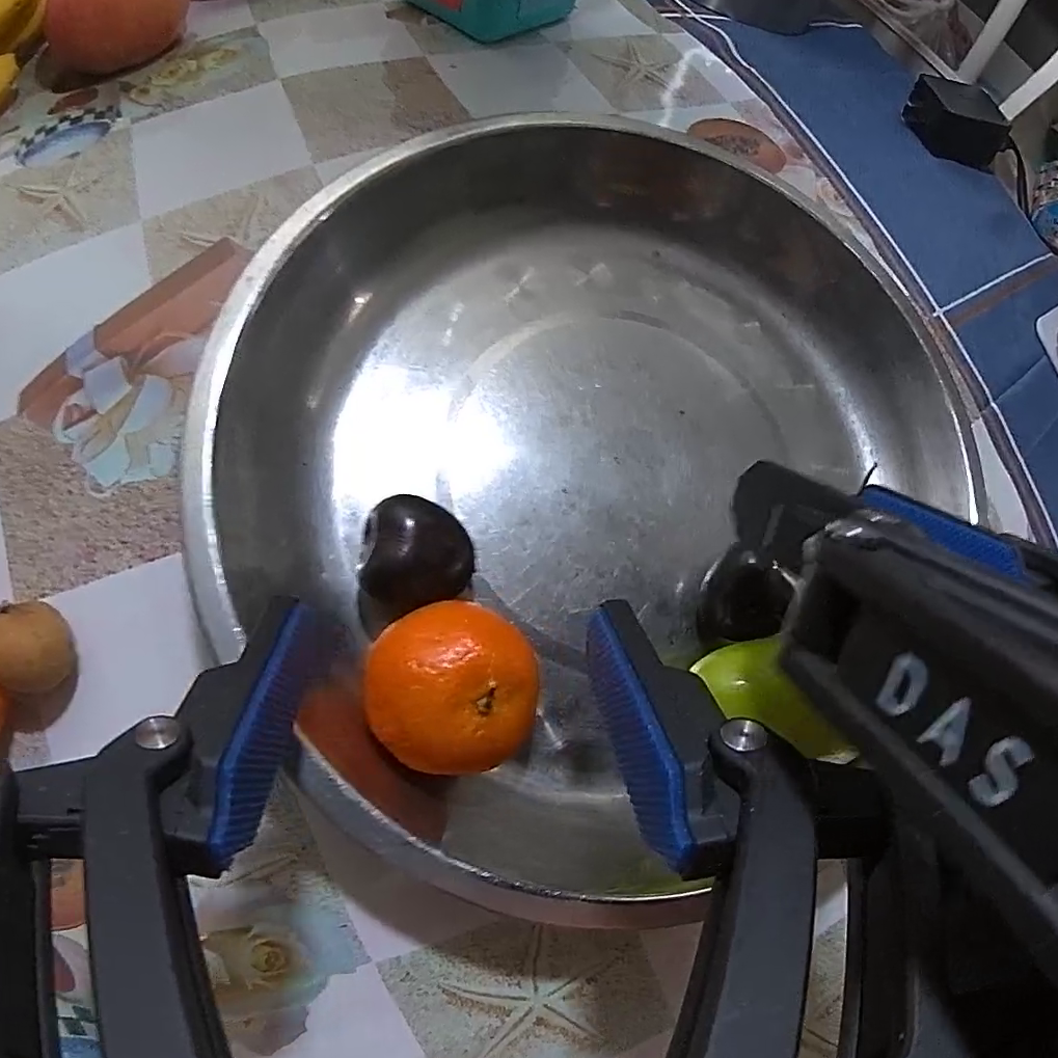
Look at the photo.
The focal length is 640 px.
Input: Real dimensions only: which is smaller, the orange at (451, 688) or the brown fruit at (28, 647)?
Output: The brown fruit
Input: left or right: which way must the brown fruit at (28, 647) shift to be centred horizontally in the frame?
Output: Right
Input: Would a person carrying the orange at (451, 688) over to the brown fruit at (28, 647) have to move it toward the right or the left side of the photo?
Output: Left
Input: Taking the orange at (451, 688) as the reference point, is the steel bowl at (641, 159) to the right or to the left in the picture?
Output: Right
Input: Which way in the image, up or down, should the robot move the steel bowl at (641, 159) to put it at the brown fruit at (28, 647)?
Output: Down
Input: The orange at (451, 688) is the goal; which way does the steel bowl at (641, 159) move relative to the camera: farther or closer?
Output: Closer
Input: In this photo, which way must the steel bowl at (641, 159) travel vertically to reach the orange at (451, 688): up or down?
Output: Down
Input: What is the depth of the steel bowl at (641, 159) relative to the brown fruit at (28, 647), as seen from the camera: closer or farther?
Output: Farther
